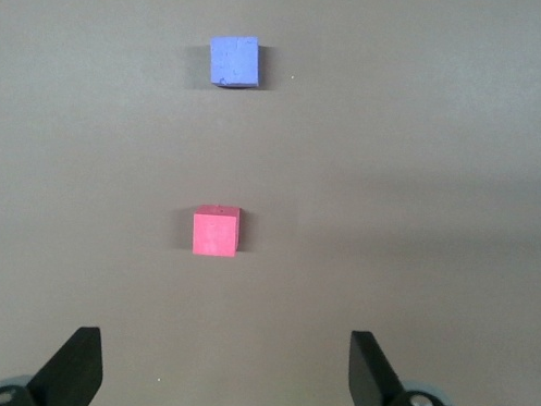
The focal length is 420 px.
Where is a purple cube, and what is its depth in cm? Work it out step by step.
Location: (233, 53)
Opposite edges: (235, 37), (235, 86)
Apparent span = 86 - 37 = 49 px
Actual span ≈ 6.2 cm
Distance = focal length · actual span / apparent span = 420 · 6.2 / 49 = 53.1 cm
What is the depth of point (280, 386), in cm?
69.2
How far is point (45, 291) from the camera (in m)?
0.68
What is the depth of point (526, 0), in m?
0.57
